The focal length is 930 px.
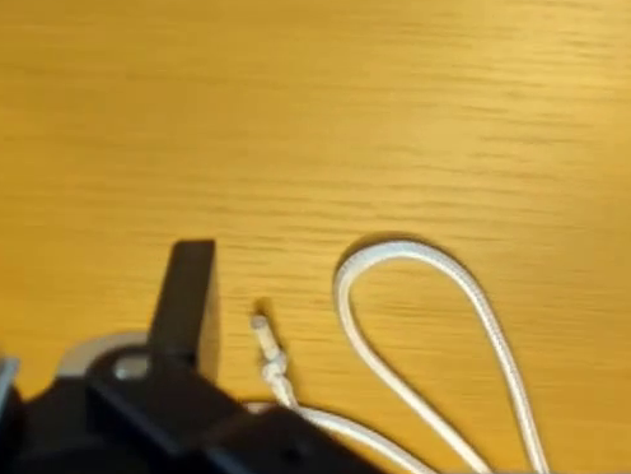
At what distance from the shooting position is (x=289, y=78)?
318mm

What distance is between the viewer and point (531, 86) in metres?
0.315

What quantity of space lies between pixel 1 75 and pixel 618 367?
9.89 inches

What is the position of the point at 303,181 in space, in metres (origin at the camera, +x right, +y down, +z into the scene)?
(-0.004, -0.020, 0.334)

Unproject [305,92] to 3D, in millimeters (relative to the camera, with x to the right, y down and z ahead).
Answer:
(-3, -50, 320)

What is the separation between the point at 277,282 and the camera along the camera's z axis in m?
0.352

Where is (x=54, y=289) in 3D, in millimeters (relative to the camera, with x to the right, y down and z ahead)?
(-100, 20, 359)

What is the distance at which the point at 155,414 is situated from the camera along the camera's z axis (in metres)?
0.105

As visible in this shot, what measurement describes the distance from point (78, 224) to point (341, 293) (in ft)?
0.332

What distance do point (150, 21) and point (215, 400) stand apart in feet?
0.753

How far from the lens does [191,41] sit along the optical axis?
314mm

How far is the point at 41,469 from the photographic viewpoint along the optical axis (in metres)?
0.112

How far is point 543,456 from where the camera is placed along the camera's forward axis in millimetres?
381

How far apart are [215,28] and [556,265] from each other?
0.149m

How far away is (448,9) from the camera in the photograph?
1.002 ft

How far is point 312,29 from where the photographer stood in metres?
0.311

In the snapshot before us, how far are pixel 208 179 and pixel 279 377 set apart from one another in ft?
0.282

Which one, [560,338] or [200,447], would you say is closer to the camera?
[200,447]

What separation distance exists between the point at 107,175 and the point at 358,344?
0.373 ft
